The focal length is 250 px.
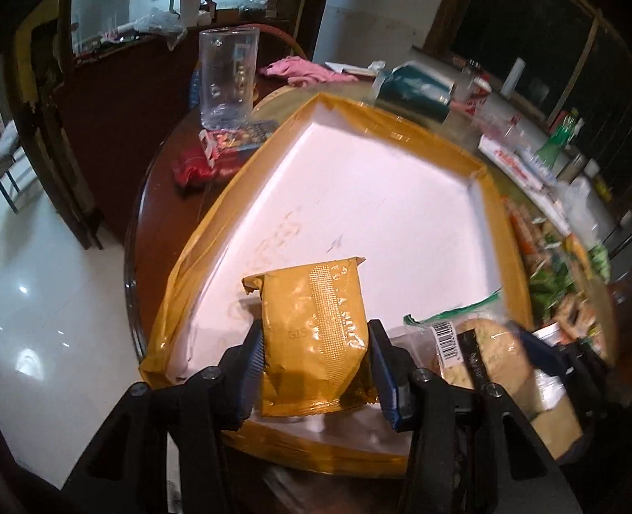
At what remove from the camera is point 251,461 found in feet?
0.375

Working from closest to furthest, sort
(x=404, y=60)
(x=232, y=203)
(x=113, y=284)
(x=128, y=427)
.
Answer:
(x=128, y=427) → (x=232, y=203) → (x=113, y=284) → (x=404, y=60)

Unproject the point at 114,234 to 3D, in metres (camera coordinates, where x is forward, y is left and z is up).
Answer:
(0.922, 0.957, 0.116)

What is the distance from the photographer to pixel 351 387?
0.100m

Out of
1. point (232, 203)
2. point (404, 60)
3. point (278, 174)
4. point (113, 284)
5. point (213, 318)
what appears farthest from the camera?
point (404, 60)

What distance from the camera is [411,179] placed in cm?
25.0

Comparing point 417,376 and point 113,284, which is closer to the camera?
point 417,376

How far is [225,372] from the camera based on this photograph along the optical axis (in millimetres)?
77

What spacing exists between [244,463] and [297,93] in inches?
20.91

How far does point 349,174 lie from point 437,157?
12.1 centimetres

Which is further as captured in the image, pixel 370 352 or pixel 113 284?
pixel 113 284

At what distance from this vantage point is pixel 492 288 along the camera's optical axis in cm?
19.1

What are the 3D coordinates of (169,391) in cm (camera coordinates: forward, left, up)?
(6.7, 5.0, -4.6)

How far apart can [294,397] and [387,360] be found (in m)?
0.045

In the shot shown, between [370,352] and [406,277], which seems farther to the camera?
[406,277]

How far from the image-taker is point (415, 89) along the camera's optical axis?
35.7cm

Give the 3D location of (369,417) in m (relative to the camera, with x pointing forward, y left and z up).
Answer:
(0.120, -0.031, -0.091)

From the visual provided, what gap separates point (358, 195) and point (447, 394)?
7.10 inches

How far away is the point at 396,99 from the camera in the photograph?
1.234ft

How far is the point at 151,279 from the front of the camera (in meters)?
0.172

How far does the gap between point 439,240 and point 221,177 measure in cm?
21.6

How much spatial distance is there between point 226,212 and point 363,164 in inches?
6.07

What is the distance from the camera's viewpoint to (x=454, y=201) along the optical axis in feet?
0.817
